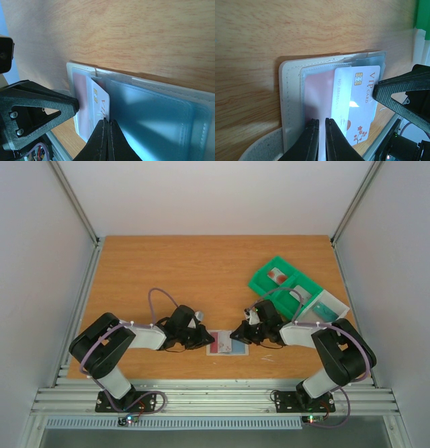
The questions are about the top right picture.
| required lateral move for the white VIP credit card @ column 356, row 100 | right |
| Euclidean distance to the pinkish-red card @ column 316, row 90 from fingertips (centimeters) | 2.7 |
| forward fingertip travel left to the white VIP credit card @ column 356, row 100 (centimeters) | 3.0 |
